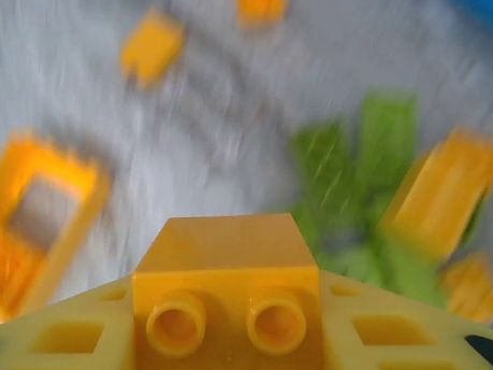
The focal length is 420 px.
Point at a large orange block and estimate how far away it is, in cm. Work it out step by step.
Pixel: (227, 308)
Endpoints: (133, 309), (319, 301)
Size in pixels = sqrt((319 - 133)^2 + (309 - 301)^2) = 186 px
True size: about 3.2 cm
Depth = focal length * true size / size in pixels = 420 * 3.2 / 186 = 7.2 cm
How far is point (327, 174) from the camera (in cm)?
24.6
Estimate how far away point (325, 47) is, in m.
0.295
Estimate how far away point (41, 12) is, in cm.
33.0
